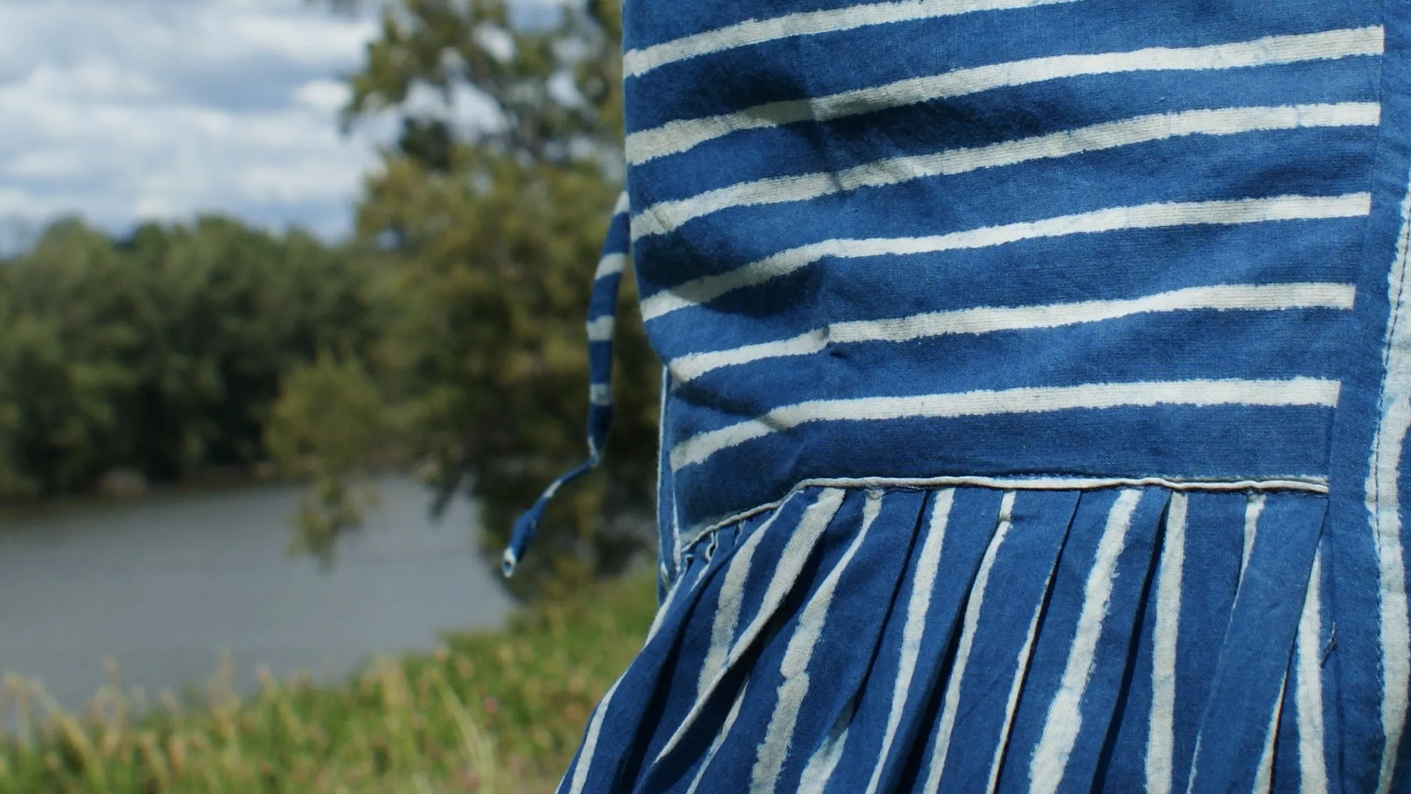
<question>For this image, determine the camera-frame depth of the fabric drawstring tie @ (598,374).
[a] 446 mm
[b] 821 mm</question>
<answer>b</answer>
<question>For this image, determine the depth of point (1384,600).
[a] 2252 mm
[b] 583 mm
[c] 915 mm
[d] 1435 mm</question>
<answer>b</answer>
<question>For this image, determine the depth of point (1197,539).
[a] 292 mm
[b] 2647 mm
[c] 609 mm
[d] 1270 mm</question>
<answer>c</answer>
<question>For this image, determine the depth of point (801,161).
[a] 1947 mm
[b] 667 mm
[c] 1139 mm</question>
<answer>b</answer>
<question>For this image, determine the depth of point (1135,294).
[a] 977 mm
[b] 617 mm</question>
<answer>b</answer>
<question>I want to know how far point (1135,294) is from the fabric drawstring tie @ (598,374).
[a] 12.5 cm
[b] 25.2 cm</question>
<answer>b</answer>
